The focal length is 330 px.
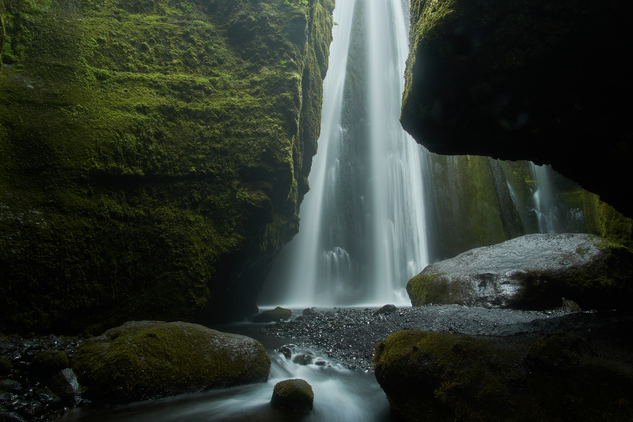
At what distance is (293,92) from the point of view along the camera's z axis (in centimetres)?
989

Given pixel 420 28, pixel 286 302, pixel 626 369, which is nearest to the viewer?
pixel 626 369

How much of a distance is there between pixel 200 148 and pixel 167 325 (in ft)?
14.7

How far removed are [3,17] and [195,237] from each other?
19.2ft

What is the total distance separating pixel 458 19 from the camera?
11.3 ft

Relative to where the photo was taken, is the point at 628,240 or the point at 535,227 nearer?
the point at 628,240

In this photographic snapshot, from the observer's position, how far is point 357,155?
72.7 ft

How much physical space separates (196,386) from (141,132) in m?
5.43

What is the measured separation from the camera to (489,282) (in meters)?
8.85

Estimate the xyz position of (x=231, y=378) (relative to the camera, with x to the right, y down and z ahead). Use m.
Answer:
(-1.31, 2.57, 5.06)

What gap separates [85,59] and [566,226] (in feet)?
73.2

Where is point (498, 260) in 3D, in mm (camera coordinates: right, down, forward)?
(5581, 1519, 9995)

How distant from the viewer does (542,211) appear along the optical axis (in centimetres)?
1933

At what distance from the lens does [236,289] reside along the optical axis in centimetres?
1067

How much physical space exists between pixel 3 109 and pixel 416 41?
7.36m

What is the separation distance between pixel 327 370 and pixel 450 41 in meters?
5.48

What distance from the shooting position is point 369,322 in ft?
27.7

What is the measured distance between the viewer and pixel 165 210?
723 centimetres

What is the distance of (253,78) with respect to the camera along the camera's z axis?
387 inches

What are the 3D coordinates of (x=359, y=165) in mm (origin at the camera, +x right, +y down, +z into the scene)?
(2937, -3123, 21977)

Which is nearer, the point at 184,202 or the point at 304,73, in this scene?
the point at 184,202

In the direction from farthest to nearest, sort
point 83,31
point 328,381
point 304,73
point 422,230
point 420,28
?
point 422,230, point 304,73, point 83,31, point 328,381, point 420,28

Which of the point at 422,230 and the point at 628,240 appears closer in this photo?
the point at 628,240
